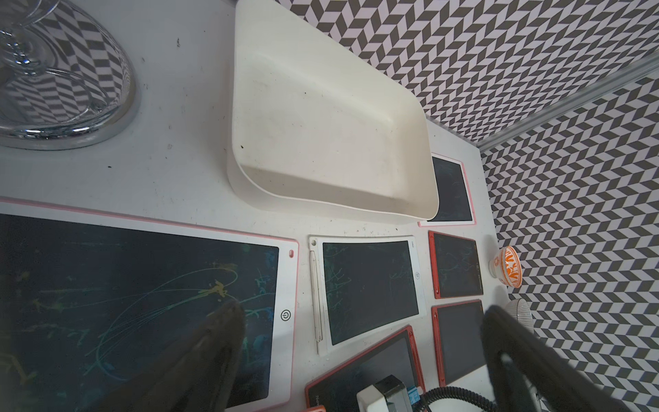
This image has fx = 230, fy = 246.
depth of the point at column 497, row 136
Answer in m.
0.806
Of the pink-rimmed white tablet at column 142, row 285 and the point at column 495, row 207, which has the smaller depth?
pink-rimmed white tablet at column 142, row 285
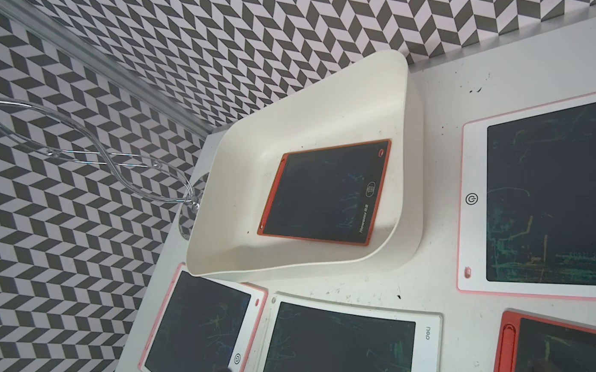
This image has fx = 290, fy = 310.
depth of the orange-framed writing tablet at column 322, row 192
Answer in m.
0.435
Of the cream-white storage box at column 322, row 97 and the point at column 447, row 103, which has the smaller depth?
point at column 447, row 103
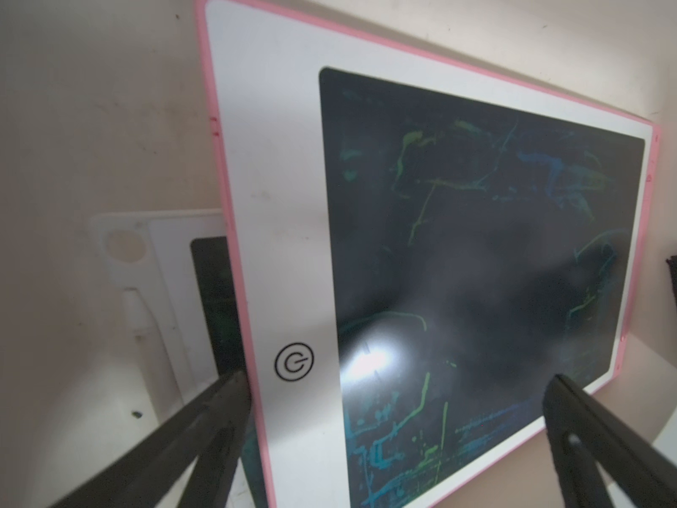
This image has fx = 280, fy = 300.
depth of the point at column 294, row 226
Answer in m.
0.095
Of the point at column 631, row 437 and the point at column 76, row 386, which has the smaller depth?
point at column 631, row 437
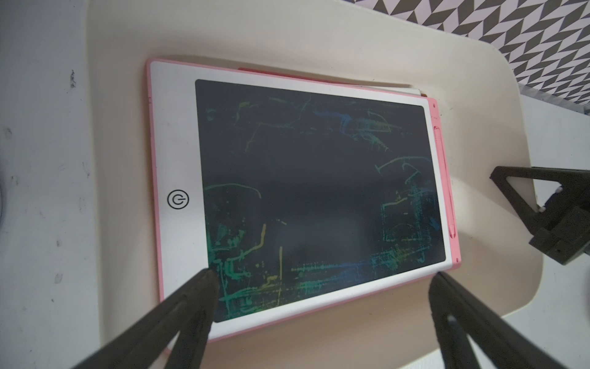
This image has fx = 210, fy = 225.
depth of the top tablet at column 304, row 192
Answer in m.
0.189
Of the storage box at column 287, row 35 and the point at column 416, row 55, which has the smaller depth?
storage box at column 287, row 35
